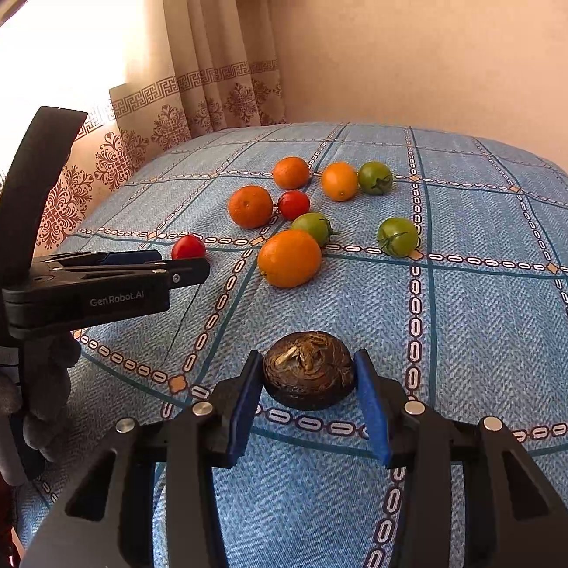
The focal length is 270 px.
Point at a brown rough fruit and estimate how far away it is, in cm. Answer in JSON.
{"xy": [307, 367], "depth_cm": 10.4}
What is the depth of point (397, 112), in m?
0.886
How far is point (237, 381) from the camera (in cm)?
9.4
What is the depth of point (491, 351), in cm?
12.6
